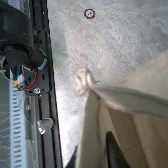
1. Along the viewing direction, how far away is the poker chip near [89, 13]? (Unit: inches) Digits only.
13.7
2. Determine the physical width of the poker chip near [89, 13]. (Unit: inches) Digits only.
1.7
